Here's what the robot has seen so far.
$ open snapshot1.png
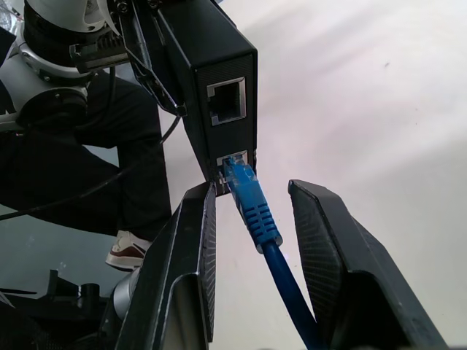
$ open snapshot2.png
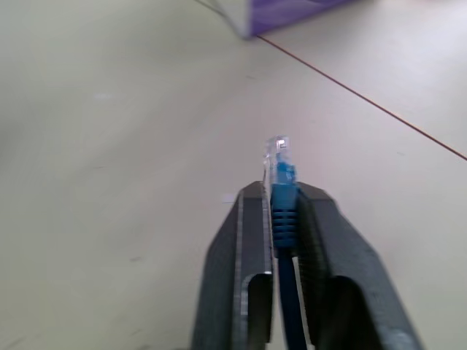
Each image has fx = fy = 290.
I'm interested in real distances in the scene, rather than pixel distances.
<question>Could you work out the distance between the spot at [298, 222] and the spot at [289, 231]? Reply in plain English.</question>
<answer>Between the spot at [298, 222] and the spot at [289, 231], the distance is 0.4 centimeters.</answer>
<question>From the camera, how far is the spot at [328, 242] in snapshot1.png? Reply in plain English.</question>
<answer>The distance between the lens and the spot at [328, 242] in snapshot1.png is 6.5 centimeters.</answer>
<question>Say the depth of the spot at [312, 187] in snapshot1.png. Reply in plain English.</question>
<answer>By my estimate, the spot at [312, 187] in snapshot1.png is 8.8 centimeters from the camera.</answer>
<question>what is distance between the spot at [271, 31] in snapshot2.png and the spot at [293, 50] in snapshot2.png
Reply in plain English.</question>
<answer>From the spot at [271, 31] in snapshot2.png to the spot at [293, 50] in snapshot2.png it is 2.5 centimeters.</answer>
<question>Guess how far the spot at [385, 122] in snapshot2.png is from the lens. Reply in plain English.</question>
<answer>From the lens, the spot at [385, 122] in snapshot2.png is about 17.9 centimeters away.</answer>
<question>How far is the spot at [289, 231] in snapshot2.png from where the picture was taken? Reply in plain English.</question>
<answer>The distance between the lens and the spot at [289, 231] in snapshot2.png is 8.1 centimeters.</answer>
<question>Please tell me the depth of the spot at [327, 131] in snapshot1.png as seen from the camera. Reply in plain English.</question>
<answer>The distance between the lens and the spot at [327, 131] in snapshot1.png is 25.2 centimeters.</answer>
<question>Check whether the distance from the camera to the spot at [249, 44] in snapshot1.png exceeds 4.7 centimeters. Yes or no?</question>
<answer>Yes</answer>
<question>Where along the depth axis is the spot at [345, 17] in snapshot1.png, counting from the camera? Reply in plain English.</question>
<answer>The spot at [345, 17] in snapshot1.png sits 30.1 centimeters from the camera.</answer>
